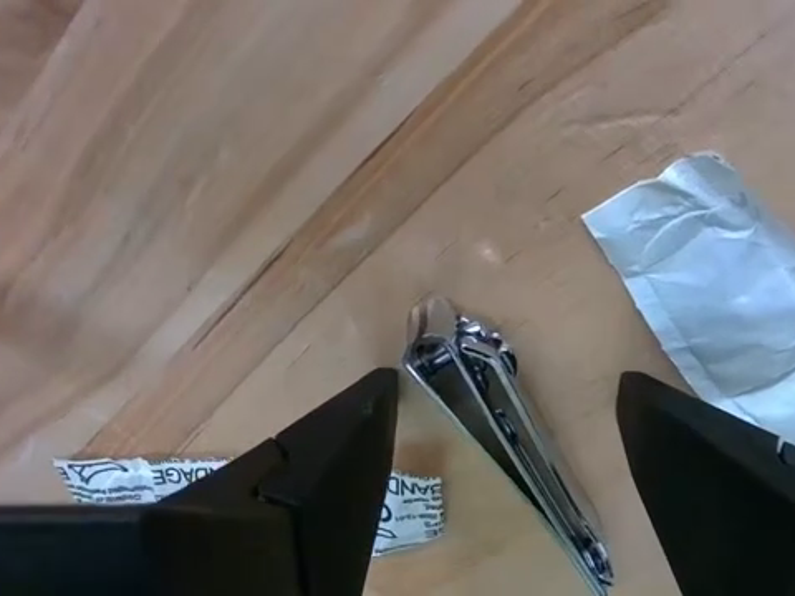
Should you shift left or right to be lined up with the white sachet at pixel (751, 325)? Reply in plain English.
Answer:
From the hand's current position, the white sachet at pixel (751, 325) is to the right.
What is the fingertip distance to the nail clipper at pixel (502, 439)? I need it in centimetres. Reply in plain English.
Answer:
Straight-line range from the fingertips to the nail clipper at pixel (502, 439): 0.9 centimetres.
